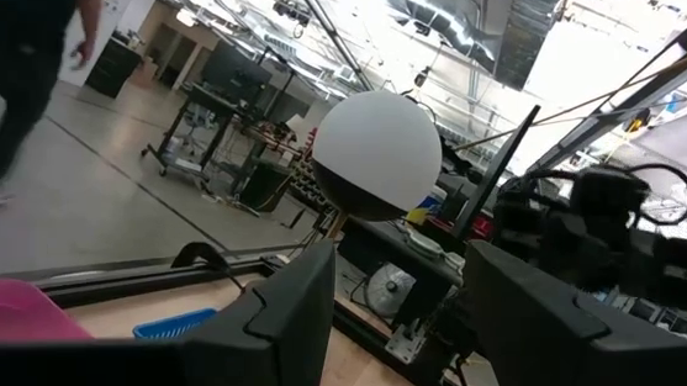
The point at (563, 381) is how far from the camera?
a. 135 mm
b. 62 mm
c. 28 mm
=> b
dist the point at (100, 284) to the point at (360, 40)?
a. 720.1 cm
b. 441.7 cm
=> b
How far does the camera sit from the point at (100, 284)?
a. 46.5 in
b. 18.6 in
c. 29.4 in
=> b
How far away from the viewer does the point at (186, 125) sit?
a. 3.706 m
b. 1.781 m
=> a
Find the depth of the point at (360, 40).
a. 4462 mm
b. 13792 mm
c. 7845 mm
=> a
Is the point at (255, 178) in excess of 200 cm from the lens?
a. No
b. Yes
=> b
